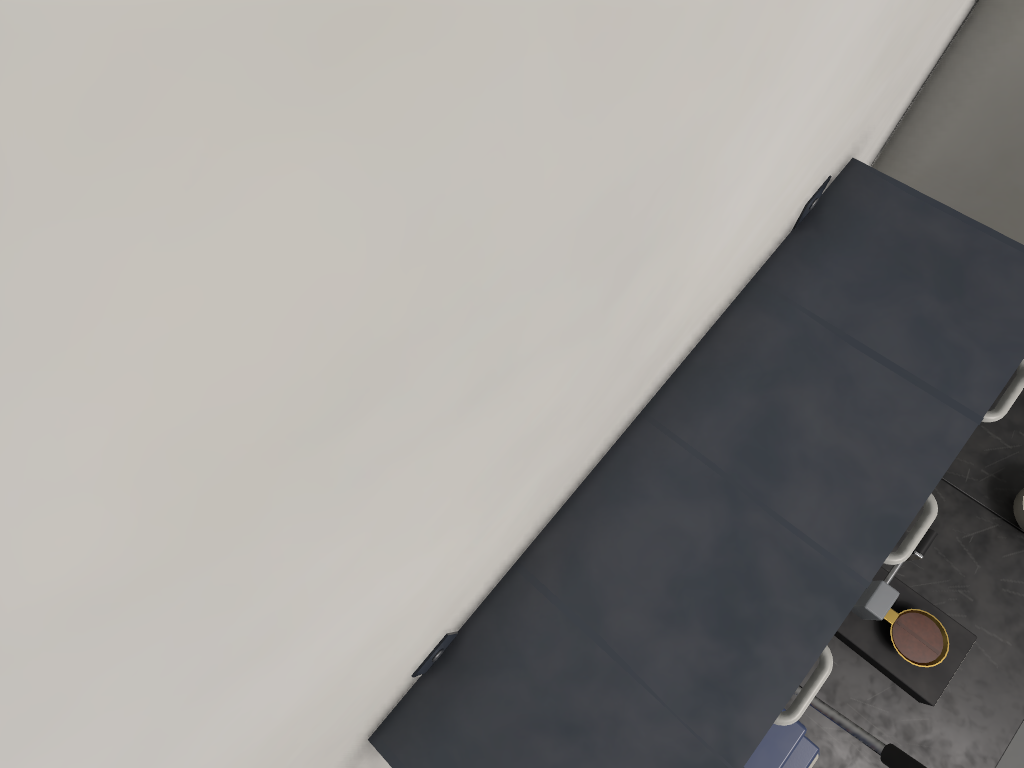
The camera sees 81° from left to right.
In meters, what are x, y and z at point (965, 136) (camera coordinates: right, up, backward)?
(0.414, 0.226, -0.549)

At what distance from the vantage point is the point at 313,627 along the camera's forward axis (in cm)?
16.4

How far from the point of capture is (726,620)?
0.361 meters

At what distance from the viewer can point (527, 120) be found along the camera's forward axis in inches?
3.74

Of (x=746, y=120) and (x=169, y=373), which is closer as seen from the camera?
(x=169, y=373)

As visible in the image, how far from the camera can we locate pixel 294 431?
0.321 ft

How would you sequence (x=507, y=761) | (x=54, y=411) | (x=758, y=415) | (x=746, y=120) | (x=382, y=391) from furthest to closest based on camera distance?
(x=758, y=415)
(x=507, y=761)
(x=746, y=120)
(x=382, y=391)
(x=54, y=411)

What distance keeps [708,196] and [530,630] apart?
0.278 m

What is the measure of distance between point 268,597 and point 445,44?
0.370 feet

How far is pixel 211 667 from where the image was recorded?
12.9 centimetres

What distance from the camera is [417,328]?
108mm

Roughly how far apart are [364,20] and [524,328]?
93mm

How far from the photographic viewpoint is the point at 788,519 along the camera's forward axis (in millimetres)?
376

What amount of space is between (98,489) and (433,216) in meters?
0.057

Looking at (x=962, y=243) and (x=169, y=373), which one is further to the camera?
(x=962, y=243)

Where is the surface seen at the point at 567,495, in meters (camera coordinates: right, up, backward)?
(0.036, -0.073, -0.391)

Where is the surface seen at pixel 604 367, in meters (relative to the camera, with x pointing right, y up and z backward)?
(0.038, 0.007, -0.245)

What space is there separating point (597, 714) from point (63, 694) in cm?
32.0

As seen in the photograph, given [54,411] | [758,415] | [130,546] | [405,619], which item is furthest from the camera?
[758,415]

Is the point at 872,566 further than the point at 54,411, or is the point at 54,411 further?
the point at 872,566

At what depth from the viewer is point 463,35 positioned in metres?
0.073

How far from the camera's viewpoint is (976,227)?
429mm

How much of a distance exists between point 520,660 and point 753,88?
32.5 centimetres
